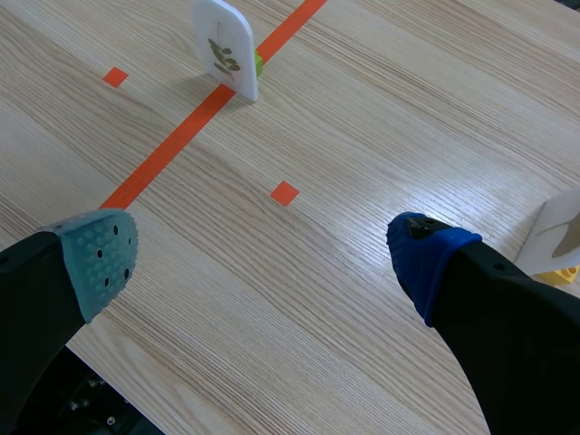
checking depth order, point (460,61) or point (102,165) nearer the camera?
Point (102,165) is nearer.
Which one is less deep in the scene, point (507,217) or point (512,281)?
That's point (512,281).
whether point (232,119) is farther from the viewer than point (357,285)
Yep.
Tell me the distance from the camera to point (203,155).
Looks like 346 mm.
Taking depth into account, what's the distance between point (232,119) and point (512,281)?
It's about 328 mm.
